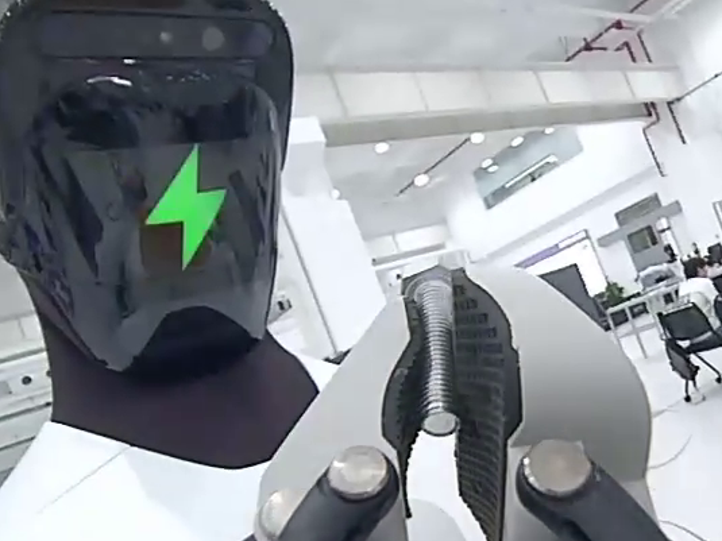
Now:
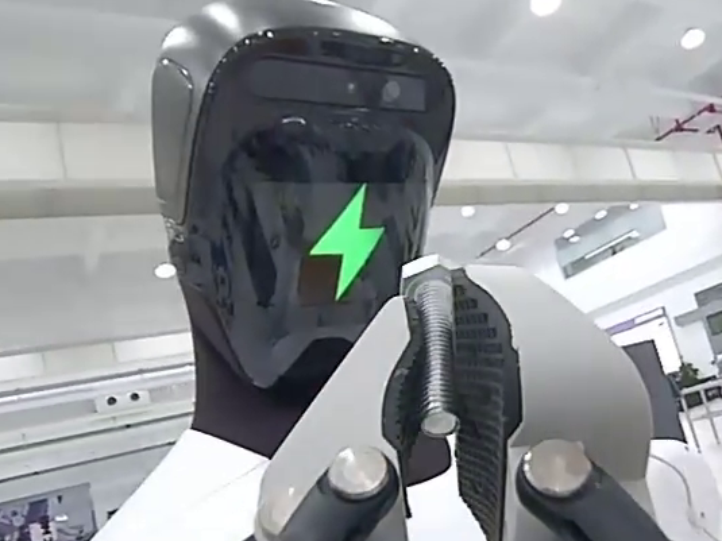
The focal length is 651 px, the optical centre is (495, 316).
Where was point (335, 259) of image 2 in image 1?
[175, 227]
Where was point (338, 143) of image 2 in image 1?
[170, 100]
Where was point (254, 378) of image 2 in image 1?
[107, 361]
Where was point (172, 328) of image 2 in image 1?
hidden
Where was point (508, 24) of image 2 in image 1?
out of view
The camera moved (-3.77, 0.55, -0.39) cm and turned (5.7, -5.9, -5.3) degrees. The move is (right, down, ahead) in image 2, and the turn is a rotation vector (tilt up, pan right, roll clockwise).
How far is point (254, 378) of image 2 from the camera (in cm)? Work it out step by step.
In image 1: (107, 361)
Lens distortion: small
With the camera's turn undone = (107, 361) rotated by (-5.7, 5.9, 5.3) degrees = (185, 391)
Disparity in x = 185 - 254 = -69 px
Pixels from centre = 185 - 495 = -310 px
Depth = (focal length · move right - pixels from centre · move ahead) / disparity = (651 · (-3.77) - (-310) · (-0.39)) / (-69) = (-2454.27 - 120.9) / (-69) = -2575.17 / (-69) = 37.3 cm
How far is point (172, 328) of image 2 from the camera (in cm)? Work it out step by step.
In image 1: hidden, so can't triangulate
Depth ≈ 540.4 cm
